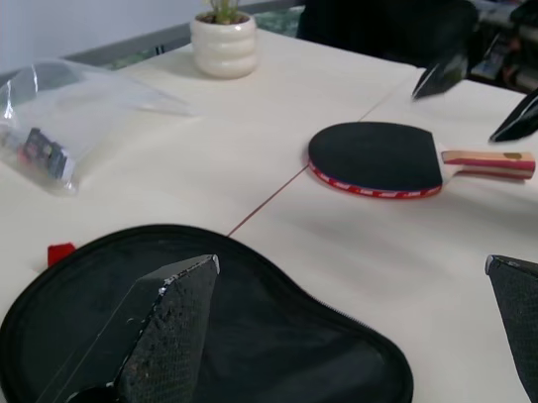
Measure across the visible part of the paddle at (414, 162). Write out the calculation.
True size ≈ 24.1 cm
Opposite edges: (308, 154), (533, 171)
Size in pixels = sqrt((533 - 308)^2 + (171 - 154)^2) = 226 px
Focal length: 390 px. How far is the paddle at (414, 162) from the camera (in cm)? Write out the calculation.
Depth = focal length * true size / size in pixels = 390 * 24.1 / 226 = 41.6 cm
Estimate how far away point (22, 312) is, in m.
0.253
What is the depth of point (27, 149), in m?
0.378
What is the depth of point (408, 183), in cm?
38.8
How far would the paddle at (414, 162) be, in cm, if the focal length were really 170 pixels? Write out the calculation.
Depth = focal length * true size / size in pixels = 170 * 24.1 / 226 = 18.1 cm
